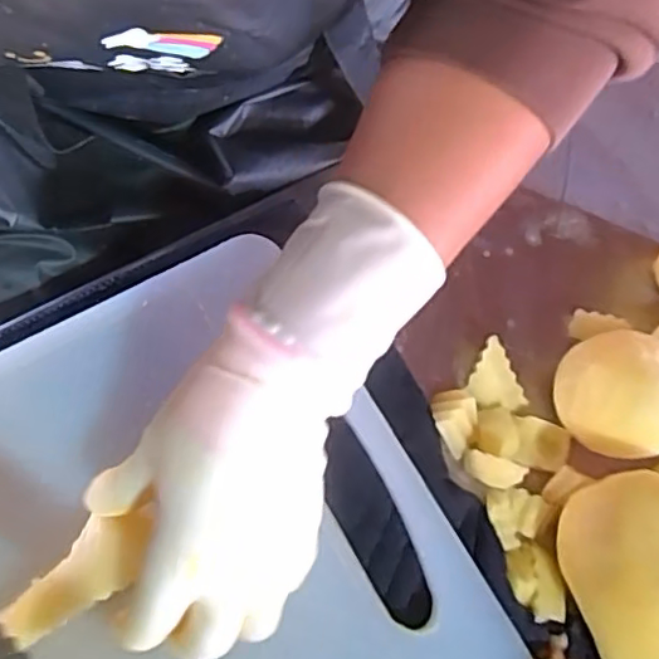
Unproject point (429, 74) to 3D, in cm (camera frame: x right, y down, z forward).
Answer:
(3.7, -10.0, 27.4)

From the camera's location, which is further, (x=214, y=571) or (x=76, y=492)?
(x=76, y=492)

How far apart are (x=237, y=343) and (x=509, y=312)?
0.21 metres

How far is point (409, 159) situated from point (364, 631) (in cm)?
22.0

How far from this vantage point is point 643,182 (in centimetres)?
47.1

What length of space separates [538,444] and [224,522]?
196 millimetres

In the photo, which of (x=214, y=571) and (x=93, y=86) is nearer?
(x=214, y=571)

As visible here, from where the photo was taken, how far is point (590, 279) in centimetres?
44.9

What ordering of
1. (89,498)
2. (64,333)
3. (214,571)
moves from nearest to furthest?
(214,571) → (89,498) → (64,333)

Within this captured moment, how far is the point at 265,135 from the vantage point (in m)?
0.43

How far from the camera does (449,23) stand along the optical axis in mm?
272

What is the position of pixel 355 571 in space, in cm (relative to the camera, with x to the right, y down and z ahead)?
(0.9, 11.4, 35.6)

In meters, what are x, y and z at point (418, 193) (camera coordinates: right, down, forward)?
(0.033, -0.054, 0.279)

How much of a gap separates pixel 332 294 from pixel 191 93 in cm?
17.3

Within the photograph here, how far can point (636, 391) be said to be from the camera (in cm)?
37.0

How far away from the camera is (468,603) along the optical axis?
359 mm

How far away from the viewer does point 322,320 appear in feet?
0.88

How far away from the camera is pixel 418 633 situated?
35.6cm

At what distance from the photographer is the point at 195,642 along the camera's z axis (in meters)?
0.28

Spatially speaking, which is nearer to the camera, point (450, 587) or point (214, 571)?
point (214, 571)

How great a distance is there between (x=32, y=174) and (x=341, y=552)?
0.27 meters

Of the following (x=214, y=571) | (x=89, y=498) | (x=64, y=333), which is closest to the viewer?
(x=214, y=571)

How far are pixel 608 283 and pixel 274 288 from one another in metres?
0.26
